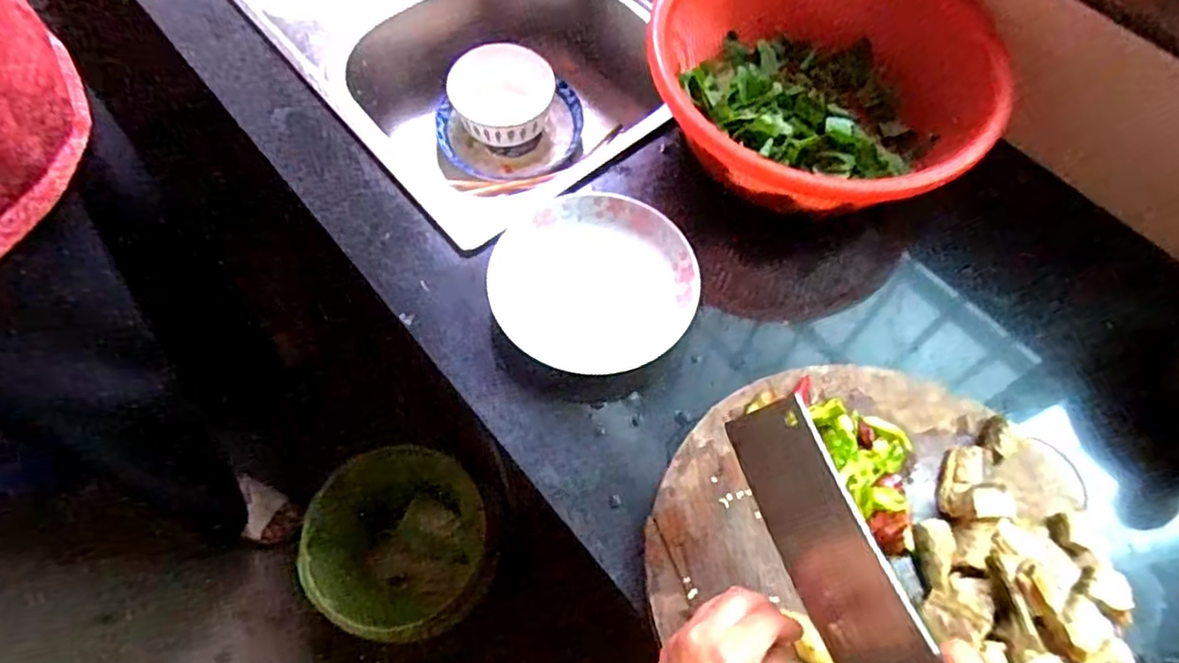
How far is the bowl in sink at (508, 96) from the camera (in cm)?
85.6
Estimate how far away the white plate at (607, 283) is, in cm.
59.0
